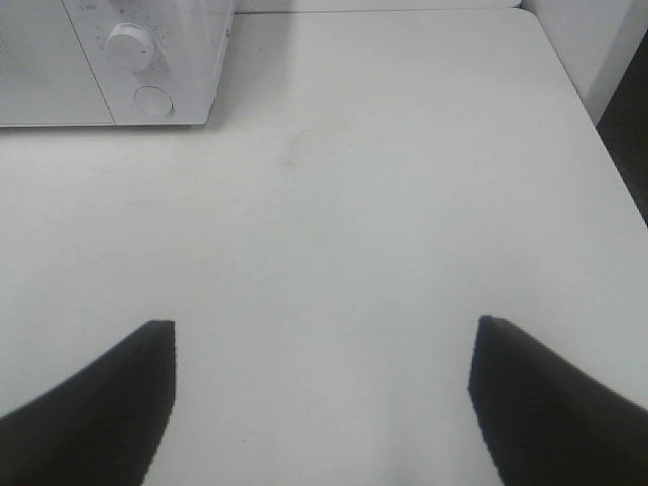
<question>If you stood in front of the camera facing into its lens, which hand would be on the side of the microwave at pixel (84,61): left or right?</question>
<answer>right</answer>
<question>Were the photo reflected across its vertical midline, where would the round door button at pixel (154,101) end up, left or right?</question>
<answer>right</answer>
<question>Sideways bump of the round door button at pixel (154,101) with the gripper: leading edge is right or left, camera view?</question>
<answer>left</answer>
